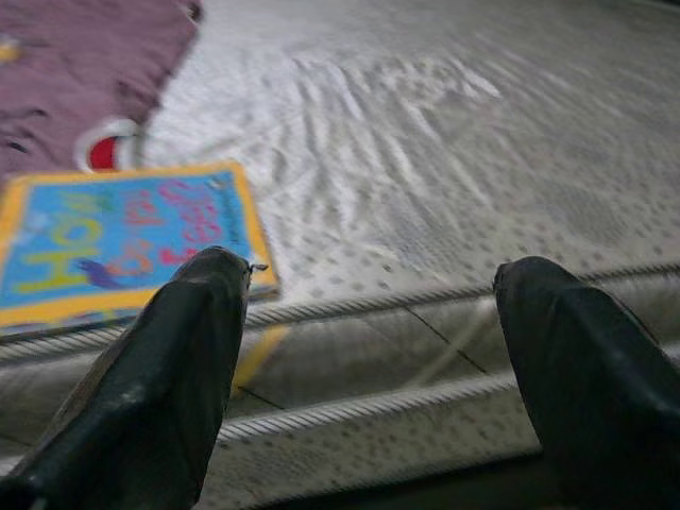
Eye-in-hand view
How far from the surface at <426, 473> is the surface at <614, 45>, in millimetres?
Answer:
That's roughly 892 millimetres.
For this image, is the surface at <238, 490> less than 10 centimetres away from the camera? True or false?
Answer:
false
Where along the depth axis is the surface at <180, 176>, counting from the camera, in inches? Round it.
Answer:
Close to 15 inches.
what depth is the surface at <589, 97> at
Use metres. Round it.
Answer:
I'd say 0.61 metres.
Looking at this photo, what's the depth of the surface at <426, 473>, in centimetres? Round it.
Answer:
The camera is 38 centimetres from the surface at <426, 473>.
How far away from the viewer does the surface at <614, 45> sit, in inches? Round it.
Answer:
33 inches or so.
